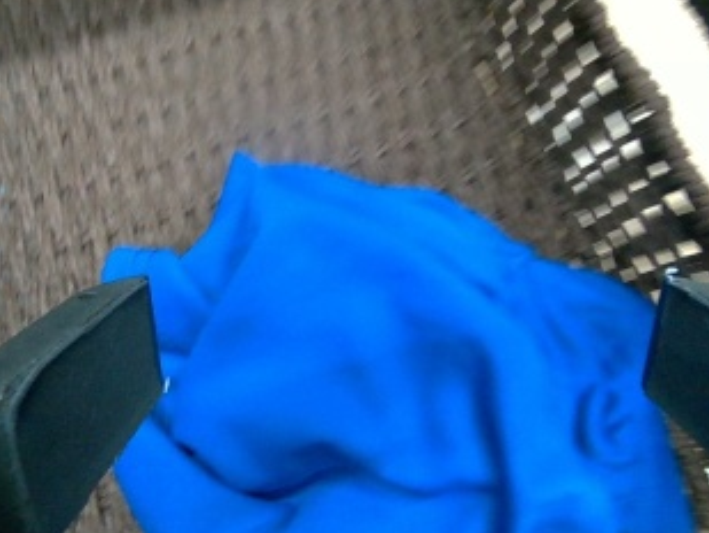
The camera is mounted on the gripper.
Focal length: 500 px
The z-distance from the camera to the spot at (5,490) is six centimetres.
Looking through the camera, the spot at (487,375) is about thirteen centimetres away.
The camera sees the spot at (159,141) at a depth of twenty-two centimetres.
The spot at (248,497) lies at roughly fourteen centimetres from the camera.
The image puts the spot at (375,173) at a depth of twenty-one centimetres.
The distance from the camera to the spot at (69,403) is seven centimetres.
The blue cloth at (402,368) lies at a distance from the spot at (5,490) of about ten centimetres.
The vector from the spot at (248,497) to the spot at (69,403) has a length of nine centimetres.
